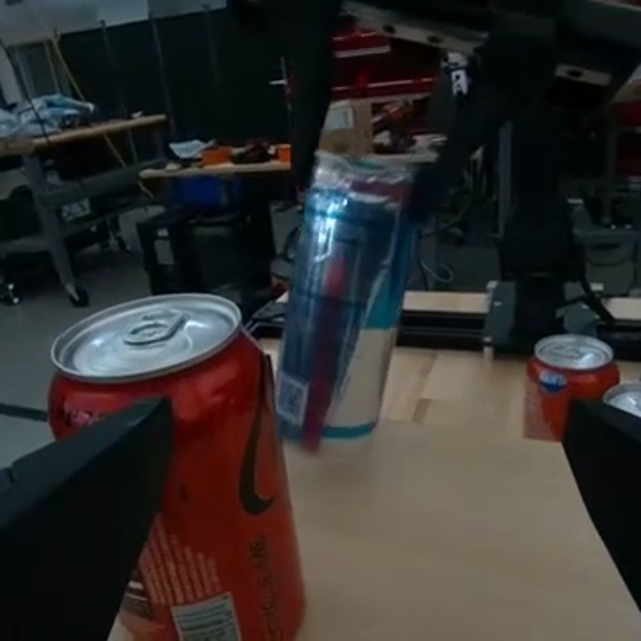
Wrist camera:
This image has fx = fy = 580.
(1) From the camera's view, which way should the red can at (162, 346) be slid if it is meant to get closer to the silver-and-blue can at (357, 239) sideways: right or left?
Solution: Right
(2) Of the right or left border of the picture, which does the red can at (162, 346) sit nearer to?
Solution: Left
